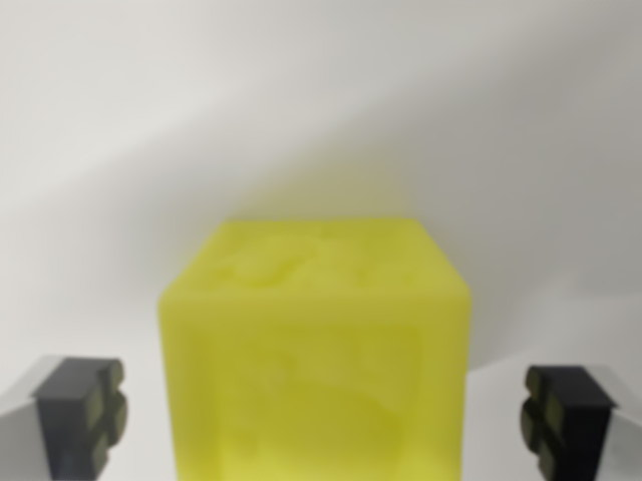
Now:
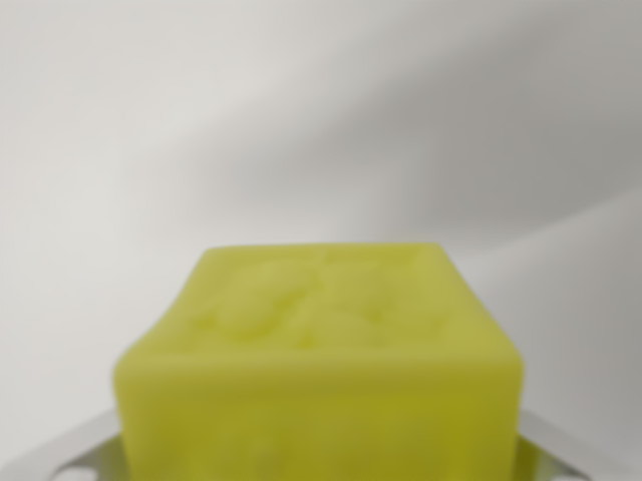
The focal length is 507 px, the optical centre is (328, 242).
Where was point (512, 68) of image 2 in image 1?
[620, 52]
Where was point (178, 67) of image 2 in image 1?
[83, 50]
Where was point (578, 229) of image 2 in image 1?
out of view
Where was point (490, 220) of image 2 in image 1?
[574, 286]
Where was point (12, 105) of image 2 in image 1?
out of view
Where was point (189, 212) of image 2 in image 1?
[111, 275]
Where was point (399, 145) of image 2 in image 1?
[437, 173]
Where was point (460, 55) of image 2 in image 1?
[540, 30]
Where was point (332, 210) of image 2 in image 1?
hidden
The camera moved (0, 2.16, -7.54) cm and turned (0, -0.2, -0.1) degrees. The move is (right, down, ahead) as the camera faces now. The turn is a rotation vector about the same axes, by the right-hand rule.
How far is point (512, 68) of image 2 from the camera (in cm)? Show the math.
Same point in image 1: (620, 52)
Lens distortion: small
With the camera's turn undone = (620, 52) rotated by (0, 0.2, 0.1) degrees = (623, 52)
Disparity in x = 623 − 512 = 111 px
Pixels from centre = 623 − 328 = 295 px
Depth = (focal length × move right − pixels from centre × move ahead) / disparity = (507 × 0 − 295 × (-7.54)) / 111 = (0 − (-2224.3)) / 111 = 2224.3 / 111 = 20.0 cm
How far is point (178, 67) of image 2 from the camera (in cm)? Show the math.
Same point in image 1: (83, 50)
Lens distortion: small
With the camera's turn undone = (83, 50) rotated by (0, 0.2, 0.1) degrees = (86, 50)
Disparity in x = 86 − 178 = -92 px
Pixels from centre = 86 − 328 = -242 px
Depth = (focal length × move right − pixels from centre × move ahead) / disparity = (507 × 0 − (-242) × (-7.54)) / (-92) = (0 − 1824.68) / (-92) = -1824.68 / (-92) = 19.8 cm
